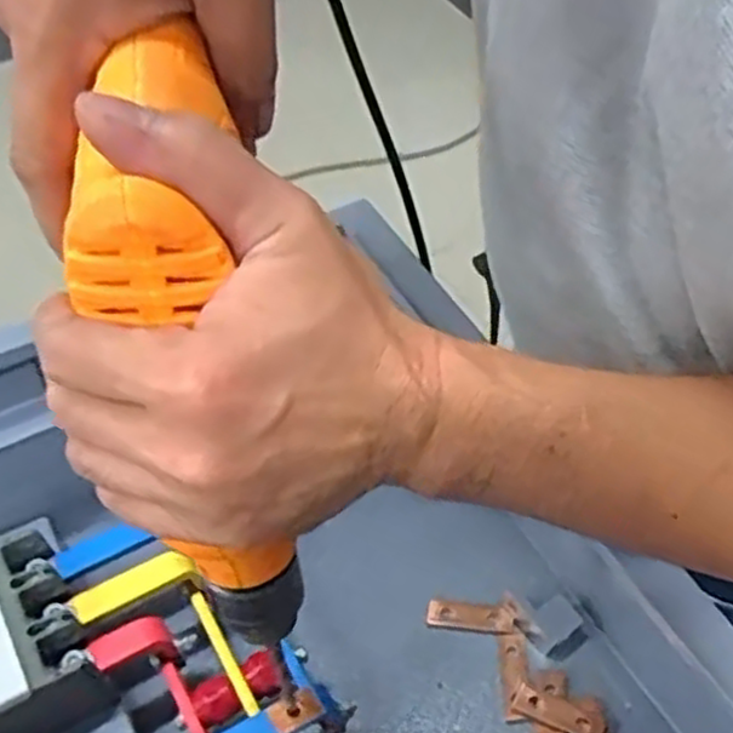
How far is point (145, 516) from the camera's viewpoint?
279mm

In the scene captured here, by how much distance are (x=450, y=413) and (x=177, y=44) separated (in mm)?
133

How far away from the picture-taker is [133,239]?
24.0 centimetres

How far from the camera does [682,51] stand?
0.211 meters

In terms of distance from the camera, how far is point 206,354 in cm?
23.6

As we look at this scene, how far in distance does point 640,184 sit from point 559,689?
1.197 ft

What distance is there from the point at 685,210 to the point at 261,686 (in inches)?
15.06

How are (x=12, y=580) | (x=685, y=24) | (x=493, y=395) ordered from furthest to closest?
(x=12, y=580) > (x=493, y=395) > (x=685, y=24)

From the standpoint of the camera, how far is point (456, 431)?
0.272 metres

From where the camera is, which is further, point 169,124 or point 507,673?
point 507,673

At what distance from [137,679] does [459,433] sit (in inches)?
14.77

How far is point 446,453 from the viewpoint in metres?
0.276

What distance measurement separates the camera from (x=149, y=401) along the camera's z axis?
242mm

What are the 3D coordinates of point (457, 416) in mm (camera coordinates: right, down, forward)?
(30, 17, 270)

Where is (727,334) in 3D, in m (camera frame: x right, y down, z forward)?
(0.126, -0.011, 0.284)

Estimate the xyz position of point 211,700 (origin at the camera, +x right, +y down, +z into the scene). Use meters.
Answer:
(-0.091, 0.198, 0.488)

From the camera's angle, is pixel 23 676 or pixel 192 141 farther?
pixel 23 676

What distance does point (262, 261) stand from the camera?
249mm

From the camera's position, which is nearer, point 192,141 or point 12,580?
point 192,141

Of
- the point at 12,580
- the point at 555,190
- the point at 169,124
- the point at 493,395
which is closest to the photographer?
the point at 169,124

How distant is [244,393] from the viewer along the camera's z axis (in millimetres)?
241

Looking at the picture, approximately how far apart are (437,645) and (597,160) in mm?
377

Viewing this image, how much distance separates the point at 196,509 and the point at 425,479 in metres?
0.074
